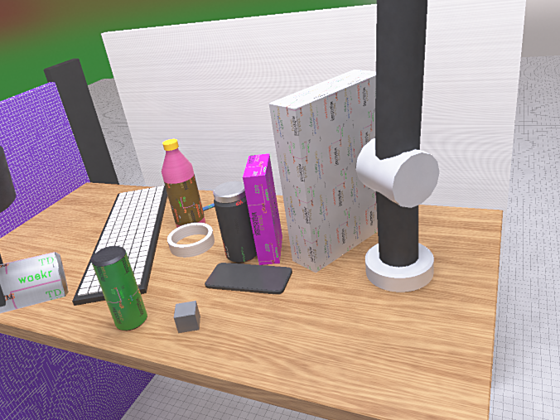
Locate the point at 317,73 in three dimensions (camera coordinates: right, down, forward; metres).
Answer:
(0.092, -0.336, 1.221)

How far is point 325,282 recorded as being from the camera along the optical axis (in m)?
0.829

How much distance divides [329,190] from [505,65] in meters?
0.533

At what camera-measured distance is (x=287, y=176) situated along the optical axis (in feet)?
2.627

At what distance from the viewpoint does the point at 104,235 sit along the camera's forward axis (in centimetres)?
104.5

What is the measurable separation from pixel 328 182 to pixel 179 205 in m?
0.354

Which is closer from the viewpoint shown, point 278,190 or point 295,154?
point 295,154

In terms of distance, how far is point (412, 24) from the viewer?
2.023 feet

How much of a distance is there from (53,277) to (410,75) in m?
0.498

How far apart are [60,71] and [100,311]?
1624 millimetres

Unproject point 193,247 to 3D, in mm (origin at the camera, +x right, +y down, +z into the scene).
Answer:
(-166, 72, 948)

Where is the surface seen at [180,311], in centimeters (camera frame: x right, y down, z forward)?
(-15.4, 15.6, 76.1)

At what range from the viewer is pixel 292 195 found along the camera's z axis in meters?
0.811

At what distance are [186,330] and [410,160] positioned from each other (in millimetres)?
418

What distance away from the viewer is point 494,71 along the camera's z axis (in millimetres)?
1069

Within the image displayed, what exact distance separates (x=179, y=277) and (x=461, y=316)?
0.481 metres

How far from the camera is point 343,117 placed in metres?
0.791

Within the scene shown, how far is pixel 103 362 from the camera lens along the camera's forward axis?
4.871 feet

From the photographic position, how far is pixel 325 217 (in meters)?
0.832
